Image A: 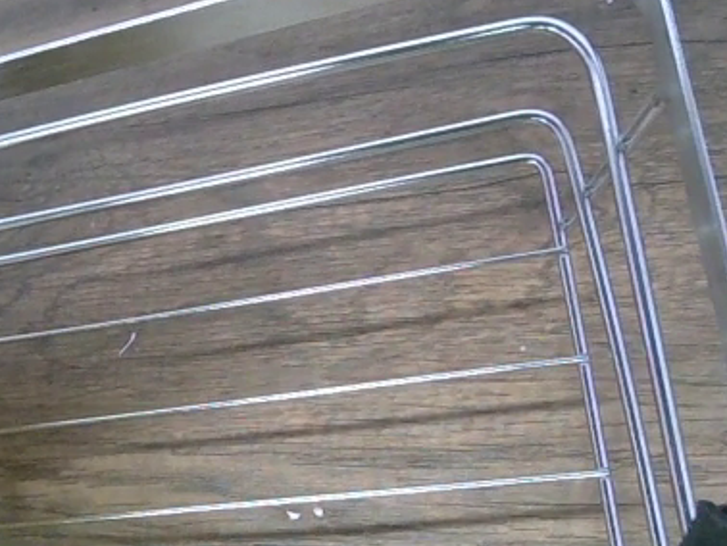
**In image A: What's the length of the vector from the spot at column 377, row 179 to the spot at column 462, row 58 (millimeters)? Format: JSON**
{"value_mm": 50}

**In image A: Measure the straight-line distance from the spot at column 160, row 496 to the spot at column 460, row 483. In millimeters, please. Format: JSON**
{"value_mm": 100}

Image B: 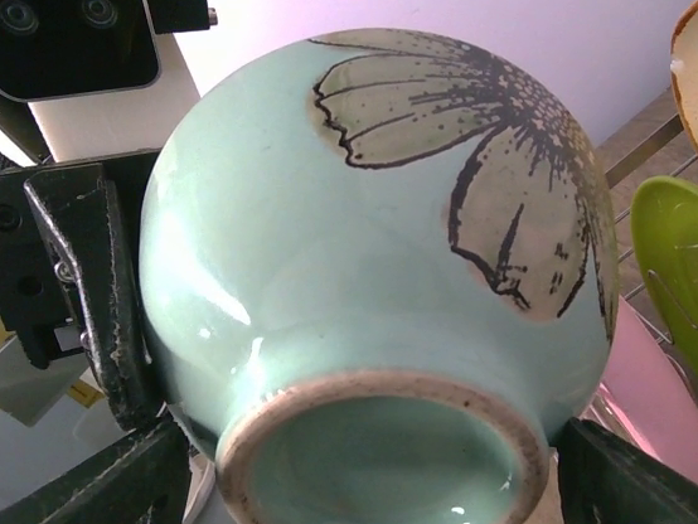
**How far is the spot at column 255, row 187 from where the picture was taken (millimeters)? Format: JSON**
{"value_mm": 80}

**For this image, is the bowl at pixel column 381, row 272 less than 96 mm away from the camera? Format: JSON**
{"value": true}

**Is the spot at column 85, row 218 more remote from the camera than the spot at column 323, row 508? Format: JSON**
{"value": true}

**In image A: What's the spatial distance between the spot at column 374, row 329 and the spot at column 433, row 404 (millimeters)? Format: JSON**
{"value_mm": 31}

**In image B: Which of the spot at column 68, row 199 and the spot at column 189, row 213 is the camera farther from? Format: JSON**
{"value": "spot at column 68, row 199"}

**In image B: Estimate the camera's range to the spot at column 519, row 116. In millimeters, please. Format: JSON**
{"value_mm": 89}

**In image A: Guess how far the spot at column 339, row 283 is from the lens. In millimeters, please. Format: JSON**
{"value_mm": 249}

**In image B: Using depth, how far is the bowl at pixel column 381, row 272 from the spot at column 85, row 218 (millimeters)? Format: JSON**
{"value_mm": 81}

